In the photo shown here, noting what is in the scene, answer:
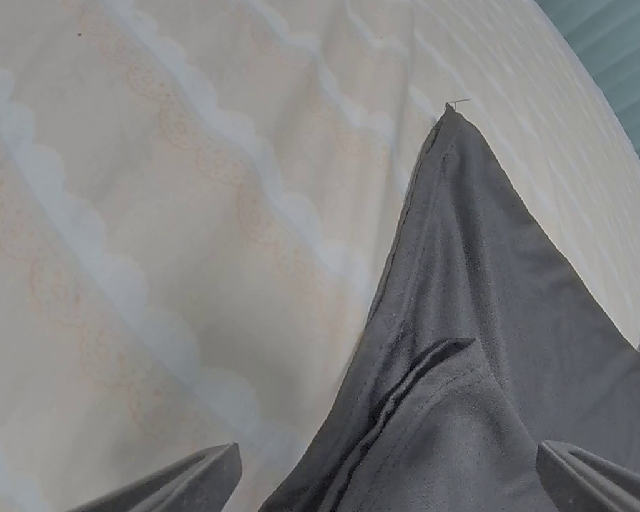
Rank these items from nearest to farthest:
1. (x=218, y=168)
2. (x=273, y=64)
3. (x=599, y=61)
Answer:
1. (x=218, y=168)
2. (x=273, y=64)
3. (x=599, y=61)

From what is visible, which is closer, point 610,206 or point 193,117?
point 193,117

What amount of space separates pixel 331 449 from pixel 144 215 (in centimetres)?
11.7

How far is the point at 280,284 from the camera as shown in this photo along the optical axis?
0.444 ft

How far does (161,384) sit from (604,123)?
3.286 ft

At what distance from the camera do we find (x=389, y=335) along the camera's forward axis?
0.144m

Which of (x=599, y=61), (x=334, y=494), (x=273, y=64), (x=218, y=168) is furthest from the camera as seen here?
(x=599, y=61)

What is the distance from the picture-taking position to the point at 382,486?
0.118m

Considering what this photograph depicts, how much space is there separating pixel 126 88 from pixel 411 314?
17.2cm

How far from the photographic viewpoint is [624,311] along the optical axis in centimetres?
30.8

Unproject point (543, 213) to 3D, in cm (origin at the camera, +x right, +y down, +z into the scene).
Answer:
(21.0, -4.6, 26.5)

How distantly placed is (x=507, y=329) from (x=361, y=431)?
0.394ft

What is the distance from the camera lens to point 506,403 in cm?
15.4

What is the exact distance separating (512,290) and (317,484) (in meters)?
0.172

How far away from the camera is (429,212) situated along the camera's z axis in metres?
0.184

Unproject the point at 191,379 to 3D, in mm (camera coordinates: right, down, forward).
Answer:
(-47, 42, 109)

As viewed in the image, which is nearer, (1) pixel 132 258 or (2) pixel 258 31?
(1) pixel 132 258

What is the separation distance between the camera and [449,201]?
0.194m

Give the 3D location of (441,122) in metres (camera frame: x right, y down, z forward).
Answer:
(0.086, -0.101, 0.224)

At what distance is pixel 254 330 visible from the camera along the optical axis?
0.409 feet

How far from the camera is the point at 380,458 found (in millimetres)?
120

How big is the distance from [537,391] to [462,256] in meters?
0.109

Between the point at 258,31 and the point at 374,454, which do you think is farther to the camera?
the point at 258,31
